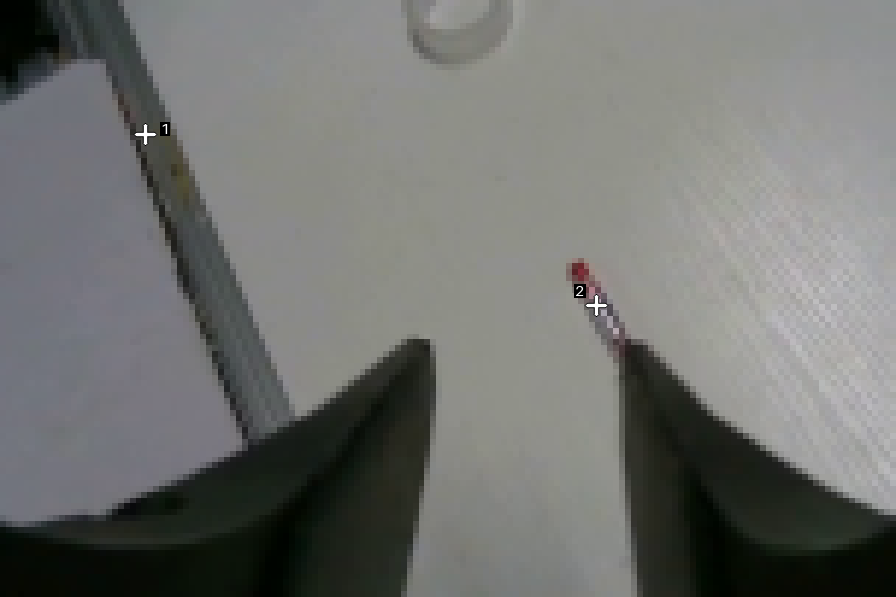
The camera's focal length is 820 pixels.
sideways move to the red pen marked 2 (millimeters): right 21
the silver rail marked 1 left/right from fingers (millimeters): left 214
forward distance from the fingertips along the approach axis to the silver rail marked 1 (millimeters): 243
